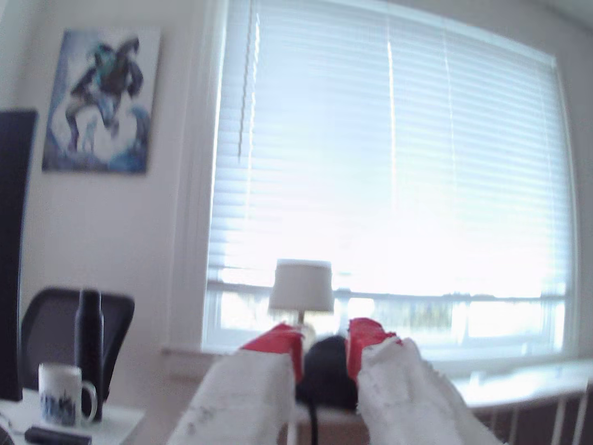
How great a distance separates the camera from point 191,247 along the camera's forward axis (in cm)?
116.1

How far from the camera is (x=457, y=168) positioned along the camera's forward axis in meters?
1.42

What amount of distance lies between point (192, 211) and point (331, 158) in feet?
1.27

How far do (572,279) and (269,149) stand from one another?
110.8 centimetres

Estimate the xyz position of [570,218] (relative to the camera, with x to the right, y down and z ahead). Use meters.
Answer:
(0.945, -0.017, 1.528)

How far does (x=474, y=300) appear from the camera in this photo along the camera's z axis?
4.548ft

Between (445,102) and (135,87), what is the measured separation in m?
0.89

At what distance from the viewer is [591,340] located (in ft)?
4.94

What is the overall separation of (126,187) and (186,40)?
41.0cm

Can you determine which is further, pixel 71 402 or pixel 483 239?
pixel 483 239

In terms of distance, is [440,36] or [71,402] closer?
[71,402]

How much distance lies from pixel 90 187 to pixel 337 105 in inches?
26.48

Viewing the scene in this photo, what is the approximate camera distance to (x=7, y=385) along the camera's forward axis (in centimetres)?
35.6

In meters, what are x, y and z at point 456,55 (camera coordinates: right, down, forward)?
(0.507, -0.534, 1.468)

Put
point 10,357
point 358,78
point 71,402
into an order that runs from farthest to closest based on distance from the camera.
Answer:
point 358,78 → point 71,402 → point 10,357

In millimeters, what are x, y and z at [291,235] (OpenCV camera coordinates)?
(-13, 33, 1263)

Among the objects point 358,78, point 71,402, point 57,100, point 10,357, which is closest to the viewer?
point 10,357

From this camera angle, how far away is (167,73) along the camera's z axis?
46.93 inches

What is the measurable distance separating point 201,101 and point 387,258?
0.63 meters

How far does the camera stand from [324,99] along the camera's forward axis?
131.7cm

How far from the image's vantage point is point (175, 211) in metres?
1.16

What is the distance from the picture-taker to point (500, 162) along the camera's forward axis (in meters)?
1.47
